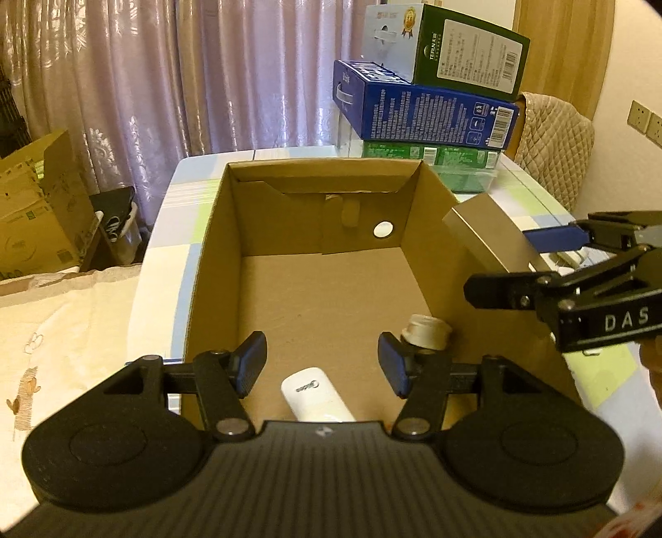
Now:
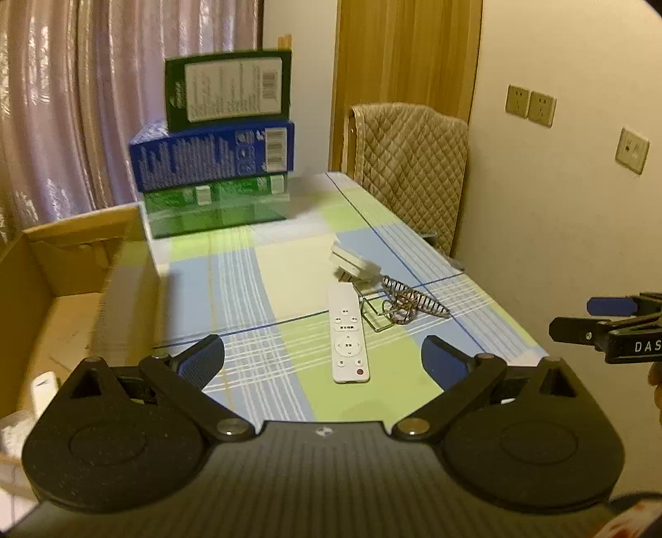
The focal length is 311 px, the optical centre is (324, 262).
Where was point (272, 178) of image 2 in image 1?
[489, 153]
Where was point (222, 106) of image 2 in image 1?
[469, 73]
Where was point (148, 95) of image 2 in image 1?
[259, 36]
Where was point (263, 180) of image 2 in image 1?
[482, 153]
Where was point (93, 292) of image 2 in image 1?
[313, 253]
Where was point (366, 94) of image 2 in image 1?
[529, 84]
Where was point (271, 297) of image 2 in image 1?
hidden
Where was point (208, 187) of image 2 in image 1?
[435, 149]
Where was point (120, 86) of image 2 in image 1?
[227, 23]
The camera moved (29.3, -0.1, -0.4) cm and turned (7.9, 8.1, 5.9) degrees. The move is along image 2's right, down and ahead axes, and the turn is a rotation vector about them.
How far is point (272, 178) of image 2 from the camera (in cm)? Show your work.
Match in image 1: (489, 153)
Lens distortion: too large to triangulate
Estimated depth: about 52.5 cm
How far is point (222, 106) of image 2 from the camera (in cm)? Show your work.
Match in image 1: (469, 73)
Lens distortion: too large to triangulate
Estimated depth: about 42.5 cm
